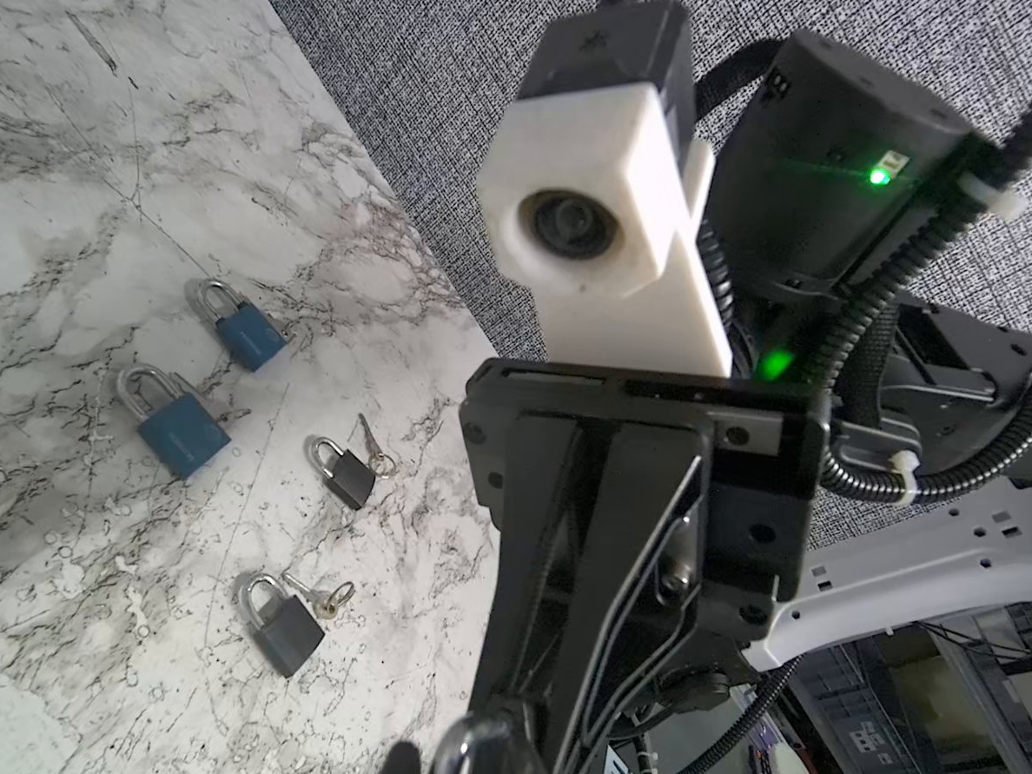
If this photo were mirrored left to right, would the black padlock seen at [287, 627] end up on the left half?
No
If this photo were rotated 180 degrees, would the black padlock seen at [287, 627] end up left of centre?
No
